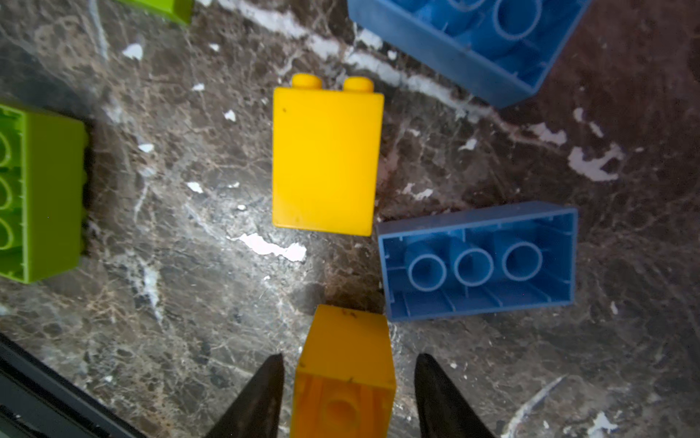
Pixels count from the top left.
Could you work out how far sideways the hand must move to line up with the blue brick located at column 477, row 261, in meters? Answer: Maybe 0.048 meters to the right.
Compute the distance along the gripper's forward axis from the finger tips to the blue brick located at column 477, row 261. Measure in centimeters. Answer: 1.2 centimeters in the pointing direction.
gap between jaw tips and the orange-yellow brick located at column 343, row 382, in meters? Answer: 0.018 meters in a straight line.
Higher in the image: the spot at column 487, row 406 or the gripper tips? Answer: The gripper tips are higher in the image.
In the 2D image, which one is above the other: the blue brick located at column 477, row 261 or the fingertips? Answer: The blue brick located at column 477, row 261 appears above the fingertips in the 2D image.
